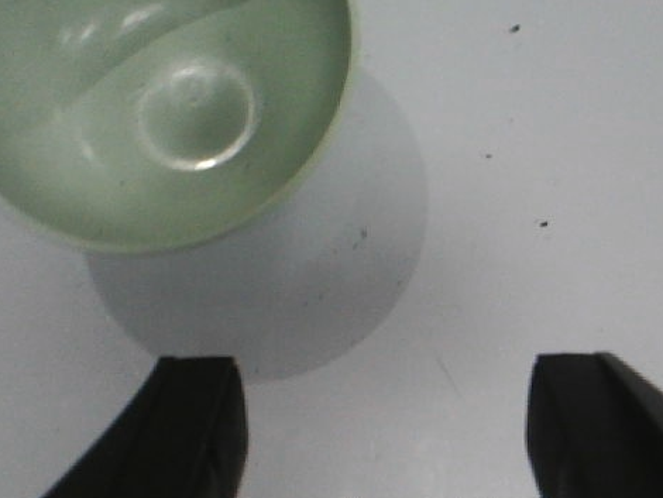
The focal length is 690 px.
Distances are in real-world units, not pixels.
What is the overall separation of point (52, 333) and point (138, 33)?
127 mm

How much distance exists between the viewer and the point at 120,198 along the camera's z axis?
11.05 inches

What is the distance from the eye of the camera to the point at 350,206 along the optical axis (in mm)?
276

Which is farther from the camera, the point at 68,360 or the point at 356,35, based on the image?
the point at 68,360

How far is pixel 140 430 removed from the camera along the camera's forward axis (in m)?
0.10

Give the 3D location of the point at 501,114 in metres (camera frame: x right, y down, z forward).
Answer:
(0.069, -0.055, 0.278)

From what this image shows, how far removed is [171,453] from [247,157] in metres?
0.20

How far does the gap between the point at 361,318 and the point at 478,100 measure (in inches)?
3.95

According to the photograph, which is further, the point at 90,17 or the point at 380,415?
the point at 90,17

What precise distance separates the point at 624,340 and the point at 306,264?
0.12 m

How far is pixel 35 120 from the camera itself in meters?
0.27

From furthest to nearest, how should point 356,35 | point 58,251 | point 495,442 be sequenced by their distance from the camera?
point 58,251 > point 495,442 > point 356,35

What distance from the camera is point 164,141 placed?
28.5 cm

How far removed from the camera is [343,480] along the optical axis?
260mm

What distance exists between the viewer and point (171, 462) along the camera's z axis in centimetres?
9.0

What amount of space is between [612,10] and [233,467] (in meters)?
0.26

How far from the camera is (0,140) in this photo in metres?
0.24

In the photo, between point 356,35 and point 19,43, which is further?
point 19,43

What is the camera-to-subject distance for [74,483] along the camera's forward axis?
0.09 m

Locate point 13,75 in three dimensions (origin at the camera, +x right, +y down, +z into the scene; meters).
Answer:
(-0.117, -0.064, 0.262)

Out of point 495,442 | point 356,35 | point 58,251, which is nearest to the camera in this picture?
point 356,35

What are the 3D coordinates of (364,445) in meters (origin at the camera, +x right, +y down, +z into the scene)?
(0.012, 0.073, 0.261)

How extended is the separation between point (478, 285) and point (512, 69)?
0.09 m
